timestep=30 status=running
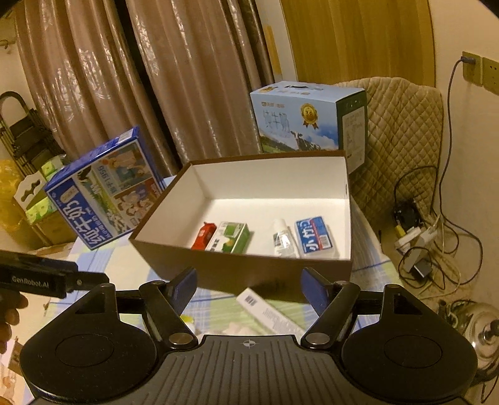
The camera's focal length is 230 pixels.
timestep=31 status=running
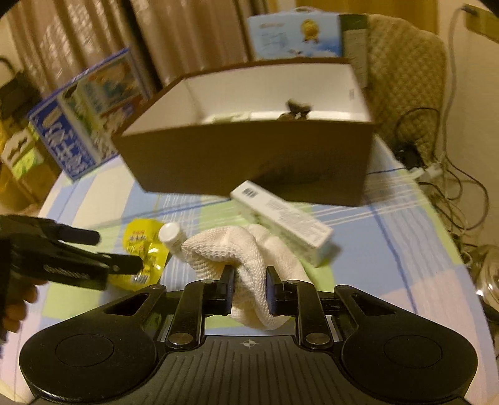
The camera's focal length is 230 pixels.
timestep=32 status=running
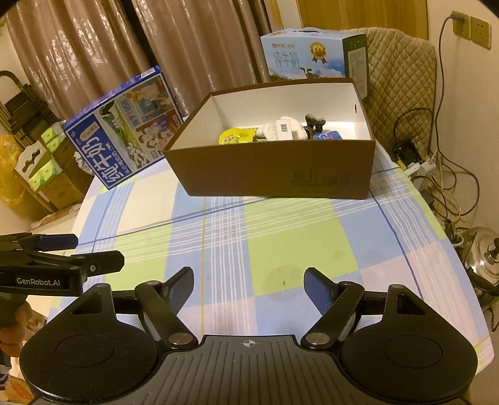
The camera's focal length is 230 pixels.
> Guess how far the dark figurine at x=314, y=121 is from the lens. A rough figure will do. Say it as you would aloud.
forty-four centimetres
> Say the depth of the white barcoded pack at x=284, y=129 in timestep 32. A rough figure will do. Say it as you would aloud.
forty centimetres
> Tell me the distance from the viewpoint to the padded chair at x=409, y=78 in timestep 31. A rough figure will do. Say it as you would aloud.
fifty-one centimetres
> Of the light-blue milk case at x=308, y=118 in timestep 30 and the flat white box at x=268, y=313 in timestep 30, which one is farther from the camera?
the light-blue milk case
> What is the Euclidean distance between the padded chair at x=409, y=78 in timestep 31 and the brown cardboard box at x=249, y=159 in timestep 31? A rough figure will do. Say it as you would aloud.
sixty-six centimetres
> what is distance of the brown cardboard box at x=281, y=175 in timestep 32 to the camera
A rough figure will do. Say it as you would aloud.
thirty-six centimetres
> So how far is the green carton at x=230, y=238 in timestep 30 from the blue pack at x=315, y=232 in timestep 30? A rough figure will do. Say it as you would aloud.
fifteen centimetres
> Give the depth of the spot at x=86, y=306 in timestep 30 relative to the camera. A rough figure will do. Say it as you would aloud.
six centimetres
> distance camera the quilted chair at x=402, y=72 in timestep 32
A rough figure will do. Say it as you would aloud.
fifty-six centimetres
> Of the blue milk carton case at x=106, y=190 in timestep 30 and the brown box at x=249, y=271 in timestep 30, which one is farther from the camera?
the blue milk carton case
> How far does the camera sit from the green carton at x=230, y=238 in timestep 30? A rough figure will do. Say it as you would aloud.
forty-three centimetres
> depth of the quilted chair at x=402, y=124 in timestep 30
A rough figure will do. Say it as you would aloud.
fifty-seven centimetres
